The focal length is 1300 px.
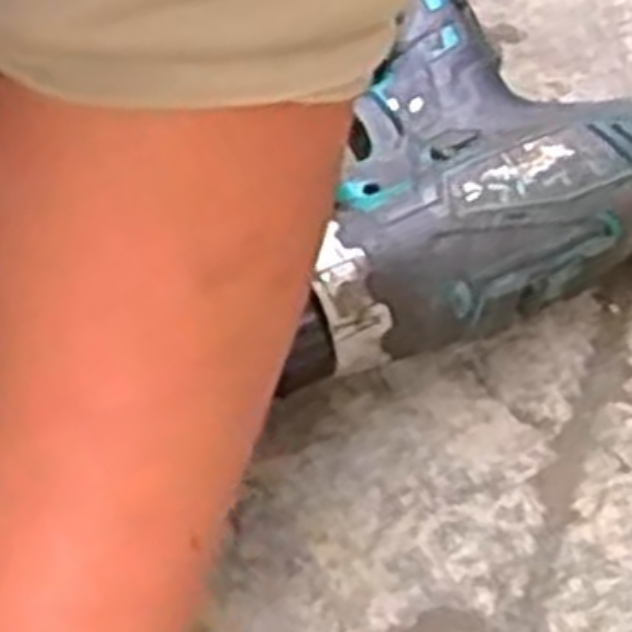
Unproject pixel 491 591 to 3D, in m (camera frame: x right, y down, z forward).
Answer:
(0.051, 0.081, 0.387)

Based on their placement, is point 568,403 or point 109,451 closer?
point 109,451

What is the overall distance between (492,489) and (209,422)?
5.60 inches

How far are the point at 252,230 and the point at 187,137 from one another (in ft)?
0.080

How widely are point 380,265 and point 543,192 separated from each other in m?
0.059

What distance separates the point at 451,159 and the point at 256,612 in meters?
0.151

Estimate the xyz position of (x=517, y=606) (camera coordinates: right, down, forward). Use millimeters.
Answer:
(58, 85, 385)

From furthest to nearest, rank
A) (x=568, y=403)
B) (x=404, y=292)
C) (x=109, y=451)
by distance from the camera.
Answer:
(x=568, y=403)
(x=404, y=292)
(x=109, y=451)

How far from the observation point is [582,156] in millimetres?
410

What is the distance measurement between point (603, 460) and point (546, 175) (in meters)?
0.091

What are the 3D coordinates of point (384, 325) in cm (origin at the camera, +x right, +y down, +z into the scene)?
(2.0, 0.3, 38.7)

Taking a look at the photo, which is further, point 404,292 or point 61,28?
point 404,292

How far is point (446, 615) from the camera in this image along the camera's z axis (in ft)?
1.256

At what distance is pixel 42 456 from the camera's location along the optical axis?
0.935ft

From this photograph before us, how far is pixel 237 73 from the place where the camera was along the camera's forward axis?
25.1 centimetres

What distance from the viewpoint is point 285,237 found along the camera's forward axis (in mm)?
282

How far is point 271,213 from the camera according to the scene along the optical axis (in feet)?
0.907

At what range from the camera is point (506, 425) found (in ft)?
1.366

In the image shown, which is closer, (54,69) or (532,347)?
(54,69)

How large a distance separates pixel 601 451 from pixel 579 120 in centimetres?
10.6

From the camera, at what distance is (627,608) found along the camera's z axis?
388 millimetres

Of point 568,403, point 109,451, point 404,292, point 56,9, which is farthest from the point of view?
point 568,403

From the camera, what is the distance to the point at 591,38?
51.1cm
